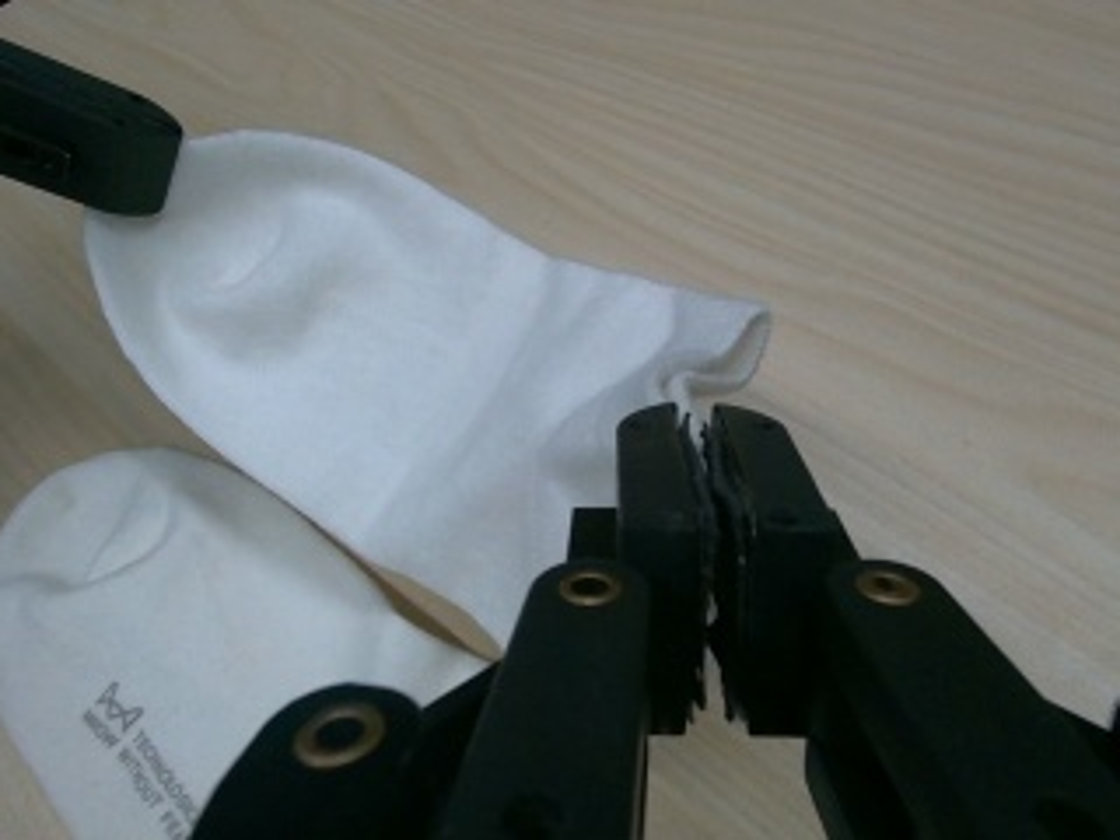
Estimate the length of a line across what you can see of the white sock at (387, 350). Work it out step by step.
Actual size ~ 8.1 cm
Edge pixels: (296, 506), (471, 211)
Size in the image = sqrt((471 - 296)**2 + (506 - 211)**2) = 343 px
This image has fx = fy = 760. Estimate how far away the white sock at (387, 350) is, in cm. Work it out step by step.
Depth = focal length * actual size / size in the image = 760 * 8.1 / 343 = 17.9 cm
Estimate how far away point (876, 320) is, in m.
0.21
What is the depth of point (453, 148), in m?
0.27
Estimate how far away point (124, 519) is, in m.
0.20
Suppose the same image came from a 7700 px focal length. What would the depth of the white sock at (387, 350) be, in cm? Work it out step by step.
Depth = focal length * actual size / size in the image = 7700 * 8.1 / 343 = 181.8 cm
